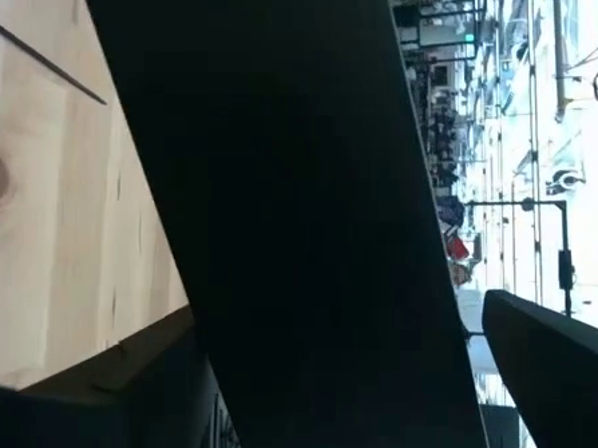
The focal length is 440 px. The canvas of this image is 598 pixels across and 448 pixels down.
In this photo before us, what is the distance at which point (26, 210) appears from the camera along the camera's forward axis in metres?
0.27

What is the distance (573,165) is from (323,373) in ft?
12.32

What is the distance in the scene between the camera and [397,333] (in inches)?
3.26

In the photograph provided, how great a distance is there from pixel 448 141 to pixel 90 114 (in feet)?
12.16

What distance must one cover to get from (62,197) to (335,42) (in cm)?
27.2

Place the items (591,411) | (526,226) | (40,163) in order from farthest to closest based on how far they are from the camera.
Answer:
1. (526,226)
2. (40,163)
3. (591,411)

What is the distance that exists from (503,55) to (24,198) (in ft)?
13.10

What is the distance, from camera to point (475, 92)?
3.60m

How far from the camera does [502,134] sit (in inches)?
136.49

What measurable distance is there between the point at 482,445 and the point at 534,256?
363.2 cm

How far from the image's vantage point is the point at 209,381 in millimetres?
90

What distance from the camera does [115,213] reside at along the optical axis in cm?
34.1

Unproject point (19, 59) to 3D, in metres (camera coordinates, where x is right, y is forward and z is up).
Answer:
(-0.167, 0.265, 0.099)

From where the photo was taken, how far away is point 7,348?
0.828 ft

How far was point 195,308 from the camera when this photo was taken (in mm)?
84

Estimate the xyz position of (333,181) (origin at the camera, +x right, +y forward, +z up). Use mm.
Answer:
(6, 79, 8)

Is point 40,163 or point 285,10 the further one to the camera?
point 40,163

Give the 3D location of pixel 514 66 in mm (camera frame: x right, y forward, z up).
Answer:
(1767, 3466, 1295)

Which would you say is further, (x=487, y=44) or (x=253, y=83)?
(x=487, y=44)

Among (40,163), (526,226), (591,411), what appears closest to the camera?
(591,411)

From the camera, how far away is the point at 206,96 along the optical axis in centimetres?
7.8
